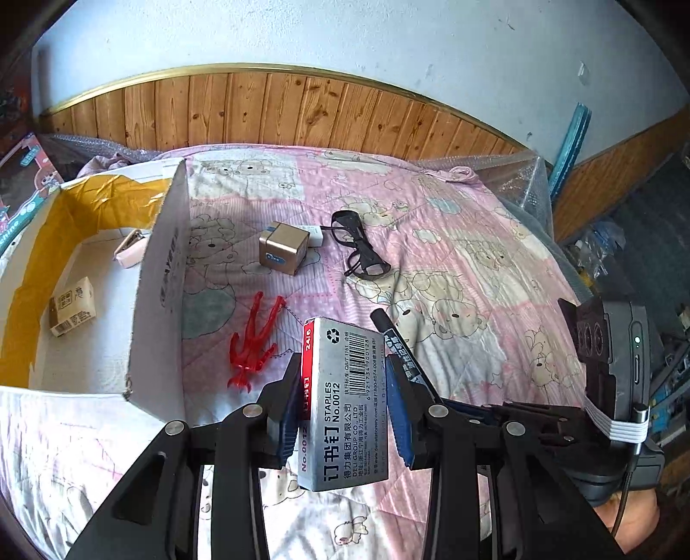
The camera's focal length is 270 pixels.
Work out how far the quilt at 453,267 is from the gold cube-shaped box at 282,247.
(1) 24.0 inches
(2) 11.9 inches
2
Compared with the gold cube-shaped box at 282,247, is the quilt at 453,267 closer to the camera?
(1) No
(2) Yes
1
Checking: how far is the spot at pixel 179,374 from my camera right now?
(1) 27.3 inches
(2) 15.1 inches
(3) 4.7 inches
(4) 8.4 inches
4
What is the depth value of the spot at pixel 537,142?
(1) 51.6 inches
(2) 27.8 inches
2
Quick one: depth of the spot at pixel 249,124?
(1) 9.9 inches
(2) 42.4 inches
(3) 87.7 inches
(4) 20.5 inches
4
